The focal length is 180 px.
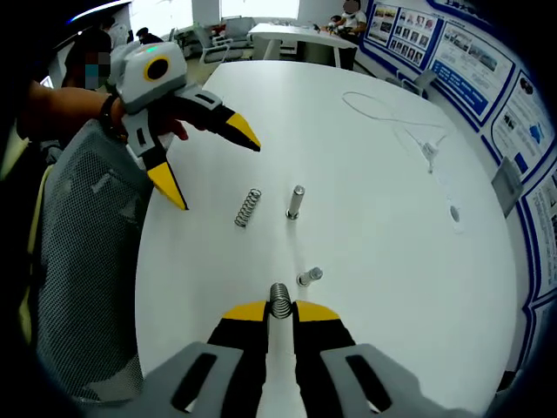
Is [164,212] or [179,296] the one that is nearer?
[179,296]

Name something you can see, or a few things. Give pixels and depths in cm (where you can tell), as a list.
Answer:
- spring (278, 300): 12.3 cm
- mesh chair (78, 260)

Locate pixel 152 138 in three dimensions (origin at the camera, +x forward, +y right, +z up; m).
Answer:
(0.135, -0.125, 0.075)

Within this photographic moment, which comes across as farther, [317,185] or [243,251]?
[317,185]

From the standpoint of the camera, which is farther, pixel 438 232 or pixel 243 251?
pixel 438 232

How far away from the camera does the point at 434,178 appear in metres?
0.316

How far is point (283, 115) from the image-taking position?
0.344m

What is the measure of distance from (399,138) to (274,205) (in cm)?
36.4

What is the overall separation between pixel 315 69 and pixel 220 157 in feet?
1.831

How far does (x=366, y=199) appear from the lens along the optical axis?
0.265 m

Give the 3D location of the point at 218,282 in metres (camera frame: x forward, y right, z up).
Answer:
(0.197, -0.074, -0.080)

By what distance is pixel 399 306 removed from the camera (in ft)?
0.637

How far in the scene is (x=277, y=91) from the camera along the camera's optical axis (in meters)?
0.399

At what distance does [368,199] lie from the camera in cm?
26.5

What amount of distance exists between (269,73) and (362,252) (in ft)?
1.883

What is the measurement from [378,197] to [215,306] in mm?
283

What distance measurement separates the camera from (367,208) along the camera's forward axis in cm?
25.8

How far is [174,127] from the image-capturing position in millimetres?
202
